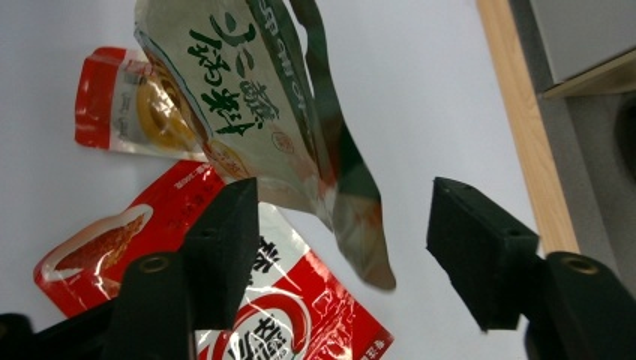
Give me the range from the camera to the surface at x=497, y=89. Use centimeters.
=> The depth is 39.3cm.
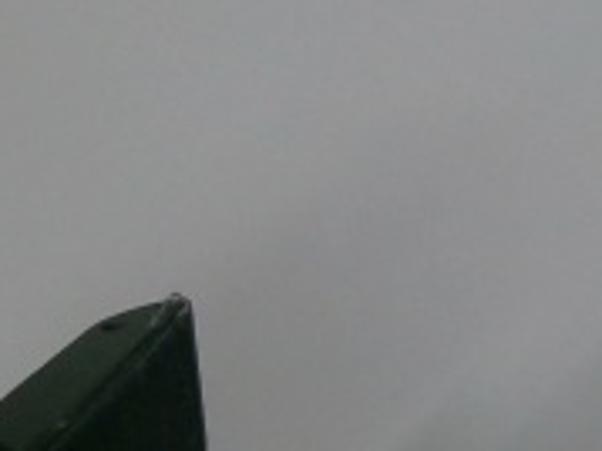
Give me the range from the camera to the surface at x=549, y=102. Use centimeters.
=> The depth is 17.9cm.
